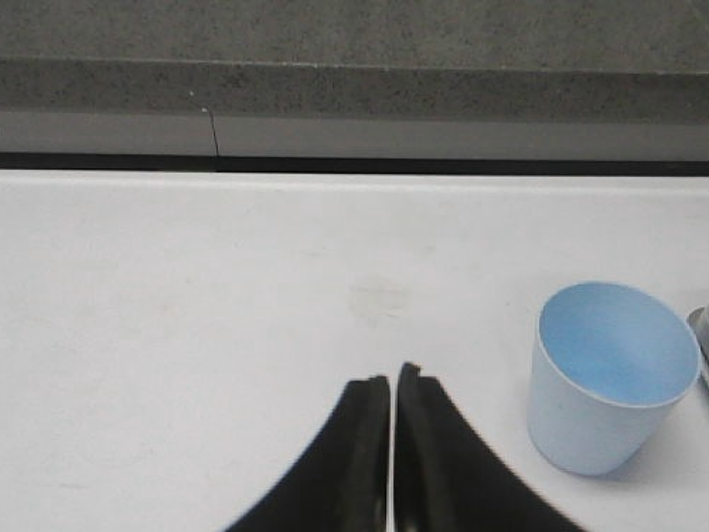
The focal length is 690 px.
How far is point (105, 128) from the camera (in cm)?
51.5
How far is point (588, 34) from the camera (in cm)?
51.5
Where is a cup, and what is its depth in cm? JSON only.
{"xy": [614, 357], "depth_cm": 37.8}
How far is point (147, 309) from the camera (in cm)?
43.7
